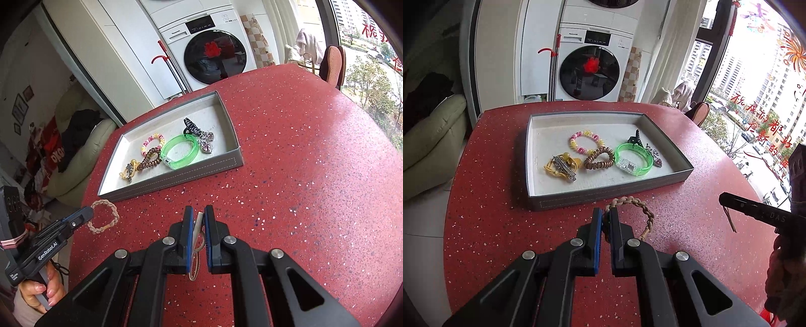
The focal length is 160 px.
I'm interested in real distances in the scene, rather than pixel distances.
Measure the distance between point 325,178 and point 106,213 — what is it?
1.314 ft

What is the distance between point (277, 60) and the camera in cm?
96.5

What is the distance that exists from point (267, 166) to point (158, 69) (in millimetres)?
1252

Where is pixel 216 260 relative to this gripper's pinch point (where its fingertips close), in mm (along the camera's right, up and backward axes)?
(8, -4, 66)

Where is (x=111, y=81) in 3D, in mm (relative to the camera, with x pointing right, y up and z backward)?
(-578, 612, -793)

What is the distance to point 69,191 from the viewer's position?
1.022 meters

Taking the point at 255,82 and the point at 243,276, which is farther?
the point at 255,82

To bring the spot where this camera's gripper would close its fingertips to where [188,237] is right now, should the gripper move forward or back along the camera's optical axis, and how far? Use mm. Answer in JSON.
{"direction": "back", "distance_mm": 51}

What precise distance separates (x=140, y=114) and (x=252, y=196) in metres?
1.085

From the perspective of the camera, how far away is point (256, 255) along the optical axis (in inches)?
2.54

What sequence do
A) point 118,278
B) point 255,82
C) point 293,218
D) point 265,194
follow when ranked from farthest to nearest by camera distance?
1. point 255,82
2. point 265,194
3. point 293,218
4. point 118,278

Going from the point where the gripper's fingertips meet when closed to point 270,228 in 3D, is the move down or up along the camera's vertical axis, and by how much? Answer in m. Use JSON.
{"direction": "down", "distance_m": 0.028}

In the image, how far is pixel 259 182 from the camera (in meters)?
0.195

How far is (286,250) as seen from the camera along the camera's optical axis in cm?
13.2

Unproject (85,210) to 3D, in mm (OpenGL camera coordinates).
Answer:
(-156, -54, -171)

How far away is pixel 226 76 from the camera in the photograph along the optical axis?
3.549ft

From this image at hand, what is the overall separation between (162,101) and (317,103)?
4.037 ft

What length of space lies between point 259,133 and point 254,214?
5.60 inches

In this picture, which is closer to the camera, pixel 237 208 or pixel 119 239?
pixel 237 208

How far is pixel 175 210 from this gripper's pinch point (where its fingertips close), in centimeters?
10.3

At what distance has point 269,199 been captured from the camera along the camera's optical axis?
0.176 m

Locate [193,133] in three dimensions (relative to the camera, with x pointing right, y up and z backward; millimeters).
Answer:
(-8, 77, -300)

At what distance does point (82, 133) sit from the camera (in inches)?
38.91

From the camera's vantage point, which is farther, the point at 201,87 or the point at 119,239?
the point at 201,87

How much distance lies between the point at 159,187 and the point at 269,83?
0.373 metres

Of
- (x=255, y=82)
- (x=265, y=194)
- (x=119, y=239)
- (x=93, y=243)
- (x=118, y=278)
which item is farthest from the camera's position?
(x=255, y=82)

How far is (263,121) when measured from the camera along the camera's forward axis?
25.7cm
